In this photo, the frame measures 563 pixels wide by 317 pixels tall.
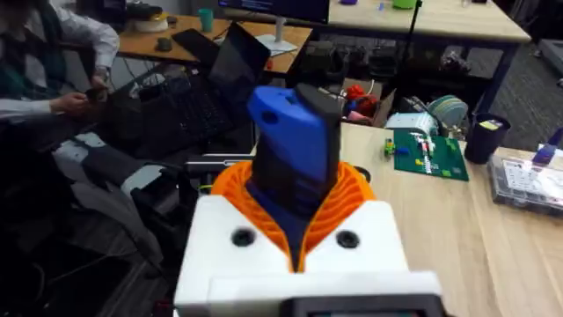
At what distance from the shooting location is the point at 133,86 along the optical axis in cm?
291.3

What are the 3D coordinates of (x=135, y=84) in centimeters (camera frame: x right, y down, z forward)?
(-137.3, -64.0, 294.4)

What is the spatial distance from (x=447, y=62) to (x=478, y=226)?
2.13 metres

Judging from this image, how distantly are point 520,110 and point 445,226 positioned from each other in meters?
2.65

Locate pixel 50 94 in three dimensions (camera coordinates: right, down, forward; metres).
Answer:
(-1.133, -0.287, 1.553)

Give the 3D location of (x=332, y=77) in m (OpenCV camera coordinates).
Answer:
(0.428, -0.703, 2.941)

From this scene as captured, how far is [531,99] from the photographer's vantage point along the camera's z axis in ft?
9.21

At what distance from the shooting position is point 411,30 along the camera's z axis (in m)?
1.74

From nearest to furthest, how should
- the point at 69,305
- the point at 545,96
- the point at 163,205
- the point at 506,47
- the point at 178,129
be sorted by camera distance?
the point at 163,205 → the point at 178,129 → the point at 69,305 → the point at 506,47 → the point at 545,96

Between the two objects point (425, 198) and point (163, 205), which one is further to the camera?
point (425, 198)

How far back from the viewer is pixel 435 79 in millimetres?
2111

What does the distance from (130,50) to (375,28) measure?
143.7 cm

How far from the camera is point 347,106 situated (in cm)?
113.2

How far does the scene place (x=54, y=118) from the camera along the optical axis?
144.7 cm

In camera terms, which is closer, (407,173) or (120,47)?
(407,173)

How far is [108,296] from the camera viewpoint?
1.51 metres

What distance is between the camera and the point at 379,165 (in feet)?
2.51

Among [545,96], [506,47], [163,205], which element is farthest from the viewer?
[545,96]

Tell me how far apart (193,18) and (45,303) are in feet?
5.72

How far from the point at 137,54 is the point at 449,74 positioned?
6.100 ft

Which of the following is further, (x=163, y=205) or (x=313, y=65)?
(x=313, y=65)

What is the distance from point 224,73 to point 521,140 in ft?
7.64

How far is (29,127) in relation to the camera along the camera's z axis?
144.8 centimetres
